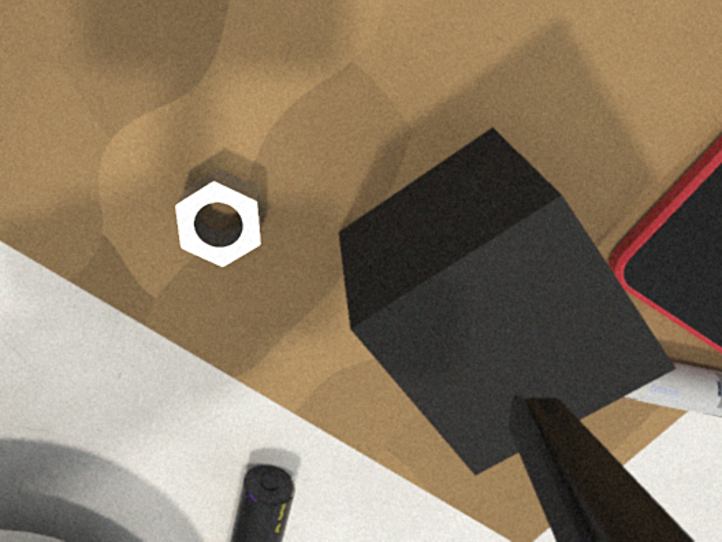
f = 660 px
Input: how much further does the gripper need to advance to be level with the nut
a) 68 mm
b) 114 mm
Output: b
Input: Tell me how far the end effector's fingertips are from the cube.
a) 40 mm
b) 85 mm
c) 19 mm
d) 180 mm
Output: b
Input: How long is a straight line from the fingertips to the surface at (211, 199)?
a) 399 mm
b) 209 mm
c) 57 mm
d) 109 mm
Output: d
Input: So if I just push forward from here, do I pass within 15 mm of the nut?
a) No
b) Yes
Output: a
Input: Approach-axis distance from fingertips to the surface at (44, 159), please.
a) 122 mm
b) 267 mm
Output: a
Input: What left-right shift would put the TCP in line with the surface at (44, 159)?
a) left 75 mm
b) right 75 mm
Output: a
